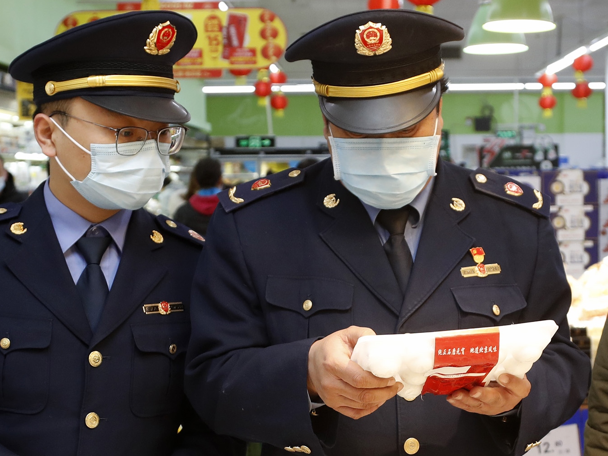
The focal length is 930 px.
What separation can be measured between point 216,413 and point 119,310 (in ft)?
1.21

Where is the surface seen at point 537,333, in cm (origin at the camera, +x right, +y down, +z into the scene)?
(34, 16, 134)

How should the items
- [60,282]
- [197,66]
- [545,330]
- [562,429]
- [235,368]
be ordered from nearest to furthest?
[545,330] < [235,368] < [60,282] < [562,429] < [197,66]

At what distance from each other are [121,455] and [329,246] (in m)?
0.59

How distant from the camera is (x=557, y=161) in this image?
15092mm

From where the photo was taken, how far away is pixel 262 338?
1.78 metres

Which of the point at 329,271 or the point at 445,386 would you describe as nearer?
the point at 445,386

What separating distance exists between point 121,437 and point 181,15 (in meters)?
0.88

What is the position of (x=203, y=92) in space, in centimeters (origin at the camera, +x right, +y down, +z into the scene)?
(-232, -315, 2274)

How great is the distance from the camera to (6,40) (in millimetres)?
10075

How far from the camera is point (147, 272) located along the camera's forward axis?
6.55 feet

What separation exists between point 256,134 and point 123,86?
24.5m

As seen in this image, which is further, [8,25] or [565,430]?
[8,25]

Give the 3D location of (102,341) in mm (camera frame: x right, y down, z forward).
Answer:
(-398, 229, 1901)

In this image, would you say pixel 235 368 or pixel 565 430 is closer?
pixel 235 368

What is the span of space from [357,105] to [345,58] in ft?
0.28

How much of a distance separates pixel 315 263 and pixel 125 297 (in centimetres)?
41

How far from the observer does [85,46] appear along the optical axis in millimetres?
1926

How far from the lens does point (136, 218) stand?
6.90 feet

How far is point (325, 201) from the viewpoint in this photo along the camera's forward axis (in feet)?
6.11

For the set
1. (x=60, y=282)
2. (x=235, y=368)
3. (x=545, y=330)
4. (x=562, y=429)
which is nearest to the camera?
(x=545, y=330)

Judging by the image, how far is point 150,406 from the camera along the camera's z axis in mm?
1913

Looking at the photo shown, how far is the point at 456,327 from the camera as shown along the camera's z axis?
5.75 ft
